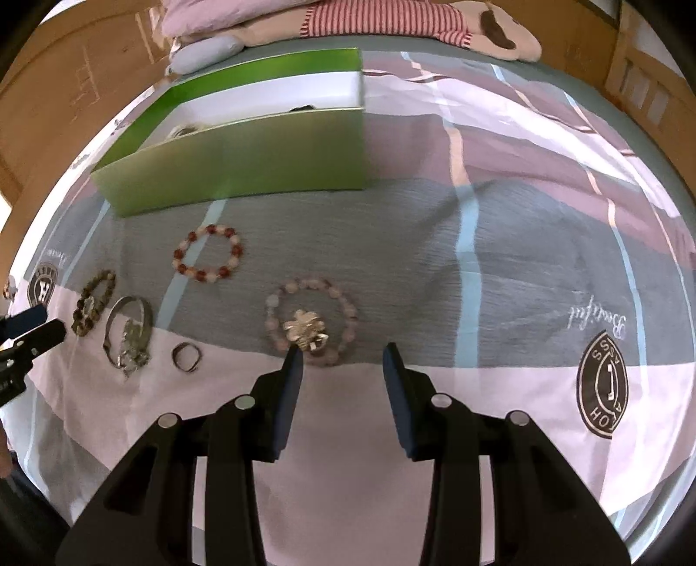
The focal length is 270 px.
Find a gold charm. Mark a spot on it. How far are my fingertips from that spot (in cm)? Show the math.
Where the fingertips would meet: pixel (346, 357), depth: about 12.9 cm
Gold charm: pixel (305, 331), depth: about 14.9 cm
Forward = object depth - fingertip depth = 14.9 - 12.9 = 2.0 cm
Right of the fingertips: about -2.3 cm
Down from the fingertips: about -1.0 cm
Total distance = sqrt(forward^2 + right^2 + down^2) = sqrt(2.0^2 + (-2.3)^2 + (-1.0)^2) = 3.2 cm
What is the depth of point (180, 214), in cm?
20.8
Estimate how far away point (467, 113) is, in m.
0.265
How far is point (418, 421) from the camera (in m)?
0.072
